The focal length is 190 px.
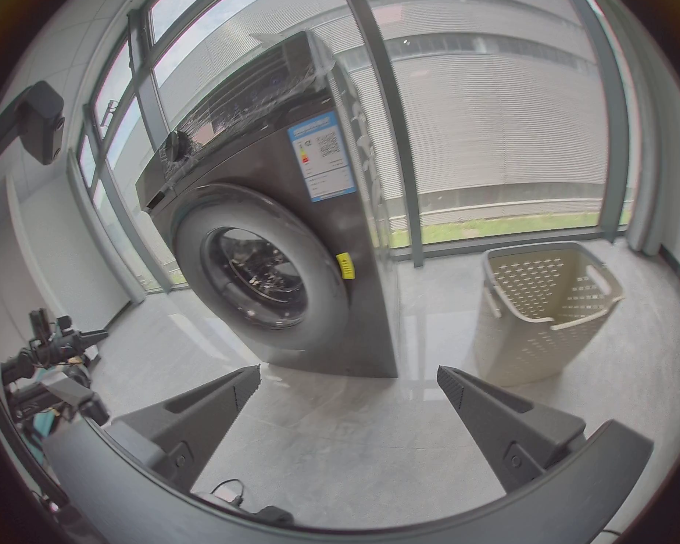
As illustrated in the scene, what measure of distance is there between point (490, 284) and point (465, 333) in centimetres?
35.3

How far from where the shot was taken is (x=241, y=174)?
0.882 feet

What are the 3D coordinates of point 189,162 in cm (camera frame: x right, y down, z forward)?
(-27.8, -20.0, 26.2)

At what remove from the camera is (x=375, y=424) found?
47.2cm

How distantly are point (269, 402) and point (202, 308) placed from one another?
1.192m

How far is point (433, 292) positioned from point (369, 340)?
528 millimetres

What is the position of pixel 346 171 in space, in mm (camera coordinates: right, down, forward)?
(9, -135, 237)

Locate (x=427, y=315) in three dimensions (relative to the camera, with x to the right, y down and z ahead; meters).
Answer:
(0.366, 0.184, 0.743)

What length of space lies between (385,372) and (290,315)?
13.54 inches

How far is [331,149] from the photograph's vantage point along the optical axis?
22.2cm

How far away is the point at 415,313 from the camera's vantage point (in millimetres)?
774

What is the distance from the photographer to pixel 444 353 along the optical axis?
0.588m

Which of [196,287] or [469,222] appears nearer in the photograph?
[196,287]

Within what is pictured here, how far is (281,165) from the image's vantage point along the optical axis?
9.78 inches

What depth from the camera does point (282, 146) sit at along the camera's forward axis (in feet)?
0.754

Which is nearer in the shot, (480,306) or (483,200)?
(480,306)

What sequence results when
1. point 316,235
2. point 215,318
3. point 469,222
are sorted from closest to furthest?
point 316,235 < point 469,222 < point 215,318

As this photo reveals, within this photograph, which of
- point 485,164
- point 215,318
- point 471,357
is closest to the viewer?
point 471,357

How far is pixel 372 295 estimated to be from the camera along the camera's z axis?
1.186ft

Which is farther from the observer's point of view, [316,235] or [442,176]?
[442,176]

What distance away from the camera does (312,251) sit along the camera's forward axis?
1.055ft

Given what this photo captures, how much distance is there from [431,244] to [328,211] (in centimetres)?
95.7

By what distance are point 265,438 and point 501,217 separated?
4.993 ft
